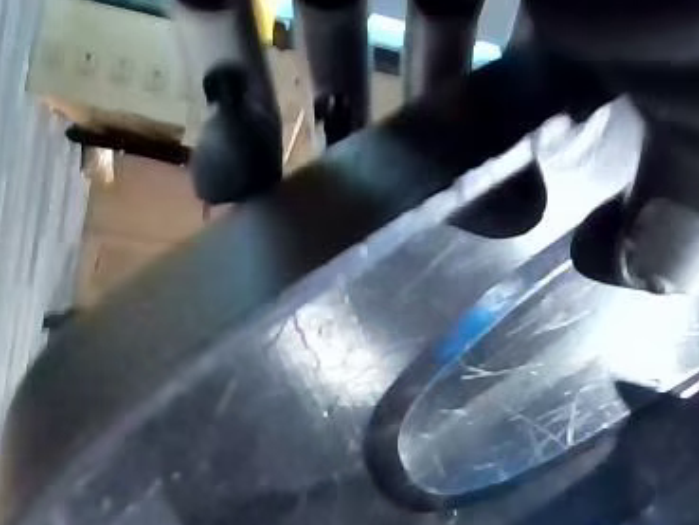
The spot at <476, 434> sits 18 cm from the camera.
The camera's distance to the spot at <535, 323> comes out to 17 cm.
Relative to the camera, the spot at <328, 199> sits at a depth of 10 cm.
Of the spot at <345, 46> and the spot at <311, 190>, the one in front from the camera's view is the spot at <311, 190>.
